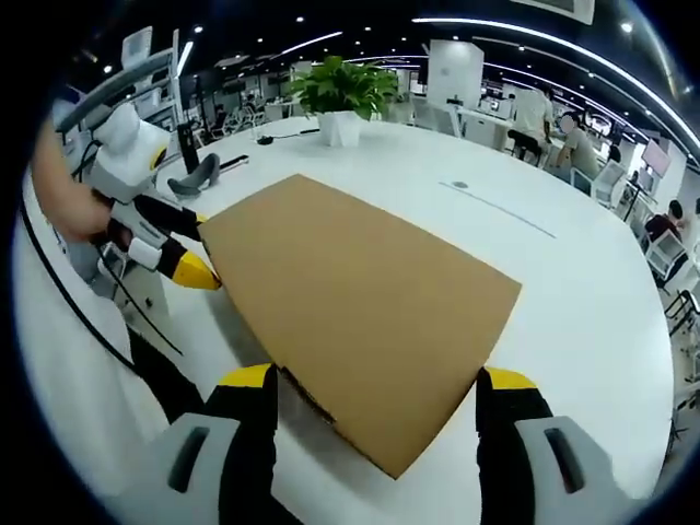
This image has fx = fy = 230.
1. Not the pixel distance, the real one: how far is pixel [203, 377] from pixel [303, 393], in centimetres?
17.0 centimetres
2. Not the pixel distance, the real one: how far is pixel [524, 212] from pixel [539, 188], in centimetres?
26.0 centimetres
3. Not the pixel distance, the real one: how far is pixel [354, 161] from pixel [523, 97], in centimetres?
241.2 centimetres
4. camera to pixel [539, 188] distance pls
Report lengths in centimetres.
54.6 centimetres
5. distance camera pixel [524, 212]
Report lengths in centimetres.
41.9 centimetres
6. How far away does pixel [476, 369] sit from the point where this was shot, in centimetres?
10.1 centimetres
